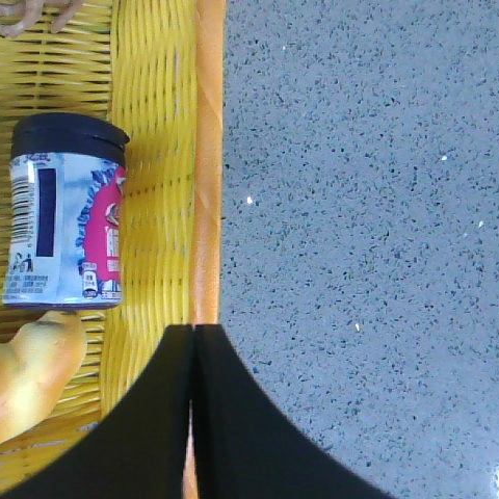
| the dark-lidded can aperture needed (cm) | 4 |
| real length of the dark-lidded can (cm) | 8 |
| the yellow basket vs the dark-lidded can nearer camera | dark-lidded can |
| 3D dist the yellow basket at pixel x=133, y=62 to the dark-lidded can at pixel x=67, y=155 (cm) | 7 |
